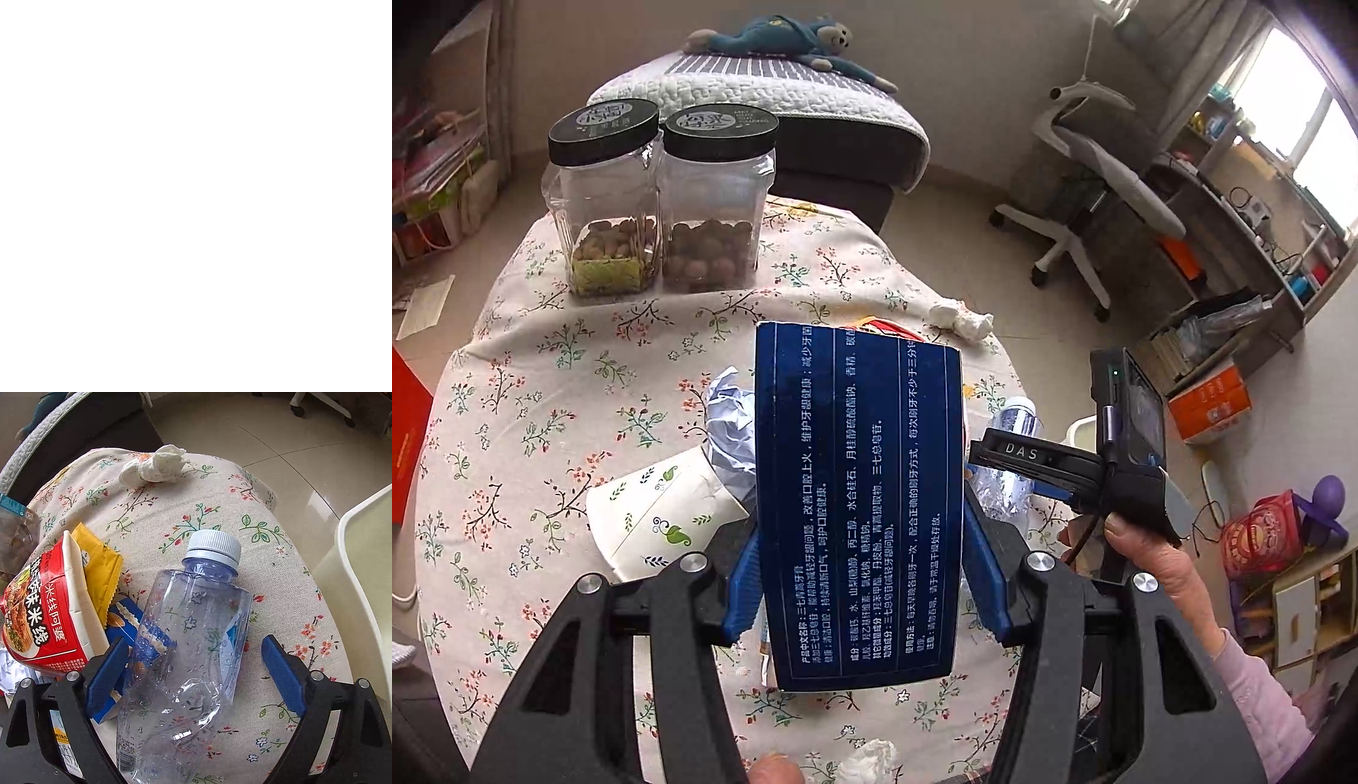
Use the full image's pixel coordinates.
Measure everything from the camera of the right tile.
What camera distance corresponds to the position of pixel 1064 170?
3.284ft

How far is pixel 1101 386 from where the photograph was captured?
7.75 inches

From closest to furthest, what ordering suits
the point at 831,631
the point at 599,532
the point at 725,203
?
the point at 831,631 < the point at 599,532 < the point at 725,203

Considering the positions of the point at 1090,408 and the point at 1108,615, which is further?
the point at 1090,408

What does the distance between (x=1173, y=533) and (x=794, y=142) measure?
622mm

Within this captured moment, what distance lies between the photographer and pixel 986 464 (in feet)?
0.742

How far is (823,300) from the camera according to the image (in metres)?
0.340

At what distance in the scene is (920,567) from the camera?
0.094 m

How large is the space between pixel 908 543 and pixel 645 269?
1.068 feet

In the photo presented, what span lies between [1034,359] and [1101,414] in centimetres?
74.5

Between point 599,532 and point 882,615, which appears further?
point 599,532

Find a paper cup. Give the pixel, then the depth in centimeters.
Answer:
(664, 519), 16.4 centimeters

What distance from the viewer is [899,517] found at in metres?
0.093

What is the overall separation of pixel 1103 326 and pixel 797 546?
140.9 centimetres

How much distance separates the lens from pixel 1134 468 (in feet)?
0.502

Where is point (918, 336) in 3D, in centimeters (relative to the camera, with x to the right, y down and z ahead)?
(5.1, -6.3, 37.2)

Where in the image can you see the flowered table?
(543,392)

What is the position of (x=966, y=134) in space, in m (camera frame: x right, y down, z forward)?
(0.355, -0.955, 1.058)

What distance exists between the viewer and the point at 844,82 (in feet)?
1.587
